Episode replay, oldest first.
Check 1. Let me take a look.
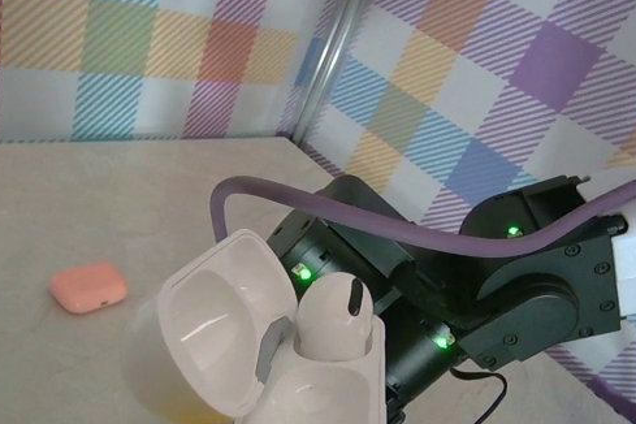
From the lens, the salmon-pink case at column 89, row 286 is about 43 cm away.
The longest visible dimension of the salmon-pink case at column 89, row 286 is 6 cm.
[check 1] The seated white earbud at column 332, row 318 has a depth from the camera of 9 cm.
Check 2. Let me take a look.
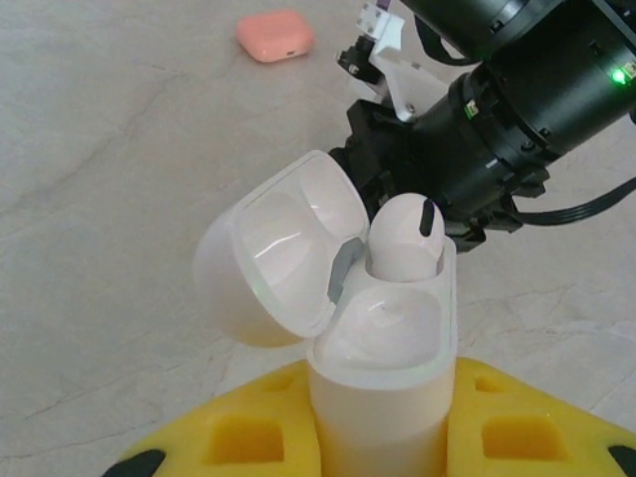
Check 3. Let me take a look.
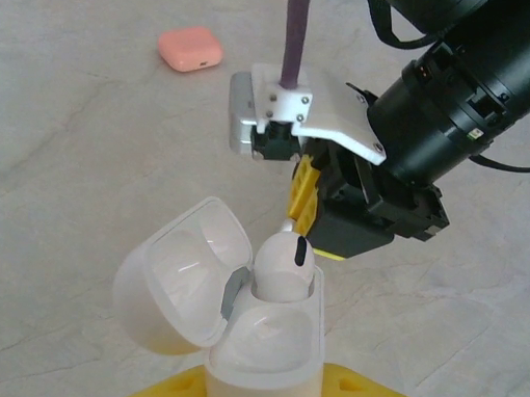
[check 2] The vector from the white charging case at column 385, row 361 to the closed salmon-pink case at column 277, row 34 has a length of 38 cm.
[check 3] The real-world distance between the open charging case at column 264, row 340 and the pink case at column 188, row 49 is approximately 37 cm.
